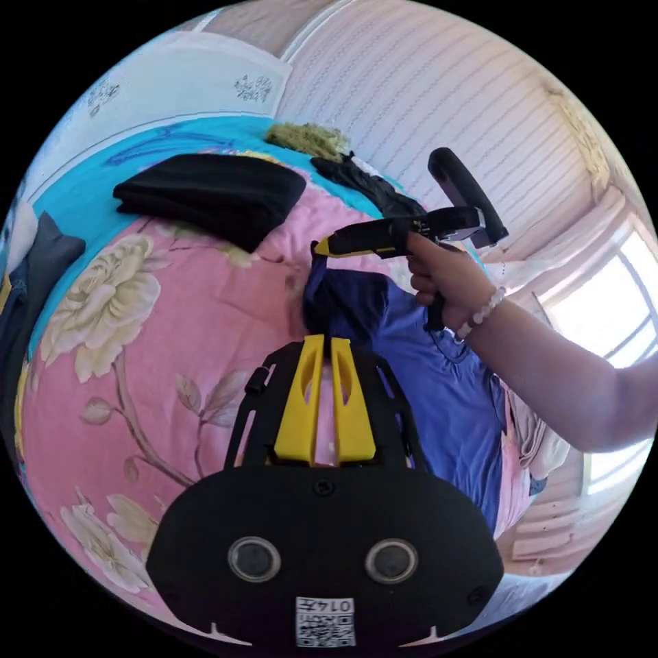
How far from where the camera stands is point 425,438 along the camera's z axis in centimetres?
24.4

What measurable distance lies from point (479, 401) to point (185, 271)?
24.10 inches

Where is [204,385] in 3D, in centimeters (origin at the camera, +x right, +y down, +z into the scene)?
(-11.4, 4.5, 14.7)

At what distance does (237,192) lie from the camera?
0.199m

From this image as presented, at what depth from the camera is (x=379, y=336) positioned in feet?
0.935

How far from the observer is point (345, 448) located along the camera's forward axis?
0.201 ft

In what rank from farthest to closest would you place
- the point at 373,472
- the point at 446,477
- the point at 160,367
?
the point at 446,477, the point at 160,367, the point at 373,472

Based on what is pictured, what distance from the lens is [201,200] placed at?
17.9 cm

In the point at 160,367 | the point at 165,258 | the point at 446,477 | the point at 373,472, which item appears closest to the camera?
the point at 373,472

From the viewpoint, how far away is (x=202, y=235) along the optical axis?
214mm

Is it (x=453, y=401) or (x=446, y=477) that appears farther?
(x=453, y=401)

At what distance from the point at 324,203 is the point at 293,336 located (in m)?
0.360

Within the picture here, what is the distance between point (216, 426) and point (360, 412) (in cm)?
13.3

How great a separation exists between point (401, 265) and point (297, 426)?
0.456m

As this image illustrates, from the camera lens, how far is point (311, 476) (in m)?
0.048

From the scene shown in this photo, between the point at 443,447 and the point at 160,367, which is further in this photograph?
the point at 443,447

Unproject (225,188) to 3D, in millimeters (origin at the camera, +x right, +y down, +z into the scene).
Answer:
(-148, -204, 196)

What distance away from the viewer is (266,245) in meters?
0.255

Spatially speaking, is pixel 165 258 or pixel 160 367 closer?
pixel 160 367

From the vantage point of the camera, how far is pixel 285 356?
0.329 feet

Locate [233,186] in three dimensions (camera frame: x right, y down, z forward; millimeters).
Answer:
(-142, -214, 206)

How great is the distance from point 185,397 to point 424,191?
6.554 ft

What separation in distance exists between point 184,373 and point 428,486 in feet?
0.623
